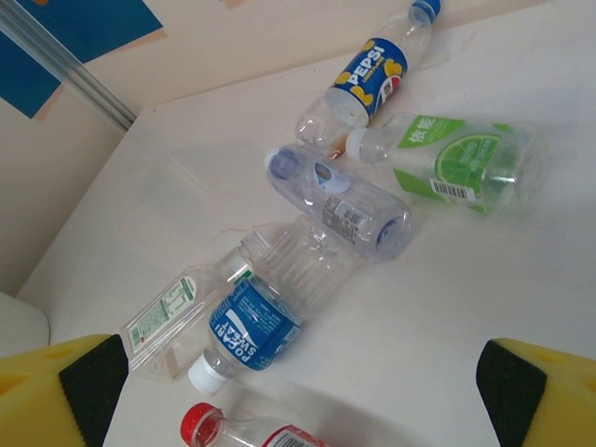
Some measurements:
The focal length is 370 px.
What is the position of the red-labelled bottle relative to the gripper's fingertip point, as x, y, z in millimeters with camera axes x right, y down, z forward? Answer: (-67, 115, 170)
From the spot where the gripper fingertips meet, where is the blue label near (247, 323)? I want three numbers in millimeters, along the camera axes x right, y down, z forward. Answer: (-38, 41, 177)
